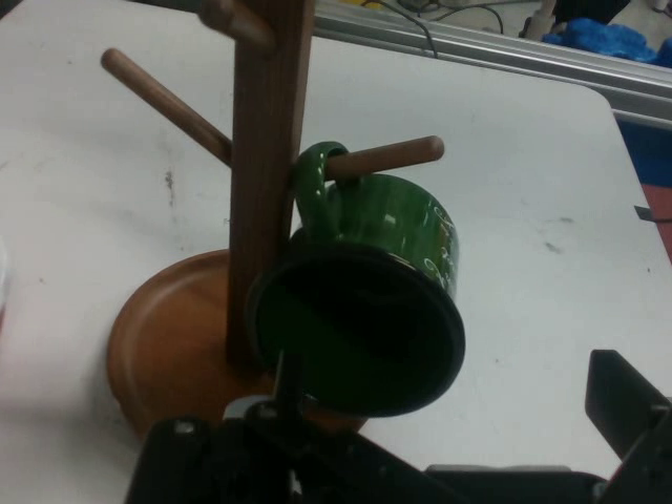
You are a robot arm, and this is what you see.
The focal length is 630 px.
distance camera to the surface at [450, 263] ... 27.8 cm.
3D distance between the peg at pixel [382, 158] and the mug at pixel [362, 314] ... 9.3 cm.
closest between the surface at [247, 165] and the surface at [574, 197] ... The surface at [247, 165].
